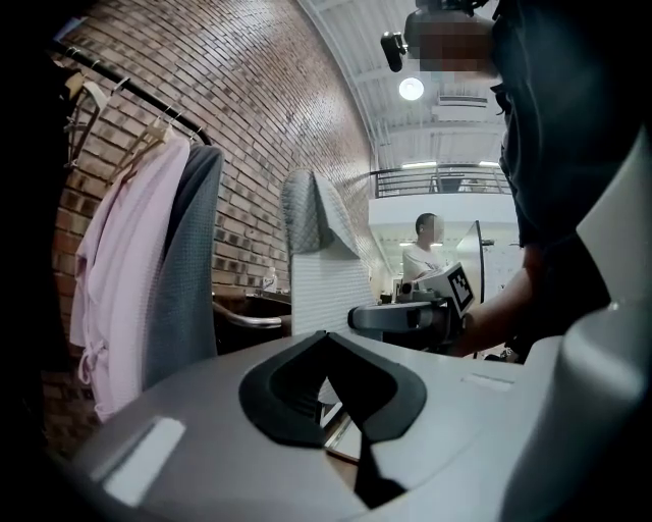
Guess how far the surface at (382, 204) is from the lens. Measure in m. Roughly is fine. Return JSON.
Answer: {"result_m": 3.0}
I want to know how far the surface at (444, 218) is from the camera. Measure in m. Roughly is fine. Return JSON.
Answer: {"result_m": 2.4}
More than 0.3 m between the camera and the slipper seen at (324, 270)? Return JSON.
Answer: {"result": false}
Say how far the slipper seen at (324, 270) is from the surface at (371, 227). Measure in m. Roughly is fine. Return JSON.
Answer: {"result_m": 3.4}
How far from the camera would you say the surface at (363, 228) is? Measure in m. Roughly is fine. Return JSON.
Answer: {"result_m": 2.7}
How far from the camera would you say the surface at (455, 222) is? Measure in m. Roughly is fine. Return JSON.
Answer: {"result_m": 2.4}
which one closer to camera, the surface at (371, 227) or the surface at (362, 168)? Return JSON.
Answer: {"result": "surface at (362, 168)"}
